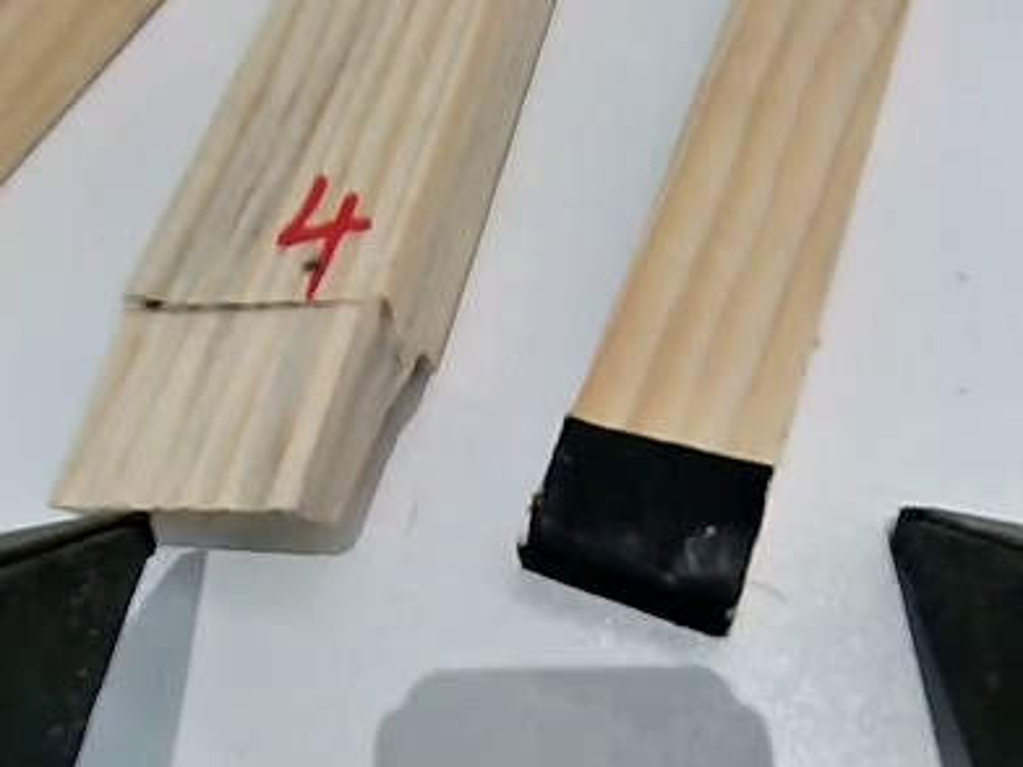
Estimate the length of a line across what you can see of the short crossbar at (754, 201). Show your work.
Physical size ≈ 2.6 cm
Edges: (668, 176), (848, 230)
Apparent size = √((848 - 668)² + (230 - 176)²) = 188 px
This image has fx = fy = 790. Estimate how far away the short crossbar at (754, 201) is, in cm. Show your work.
Depth = focal length × physical size / apparent size = 790 × 2.6 / 188 = 10.9 cm
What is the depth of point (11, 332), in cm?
14.2
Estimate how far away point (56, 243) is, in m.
0.150
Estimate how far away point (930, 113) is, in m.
0.129
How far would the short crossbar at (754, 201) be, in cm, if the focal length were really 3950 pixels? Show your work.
Depth = focal length × physical size / apparent size = 3950 × 2.6 / 188 = 54.6 cm
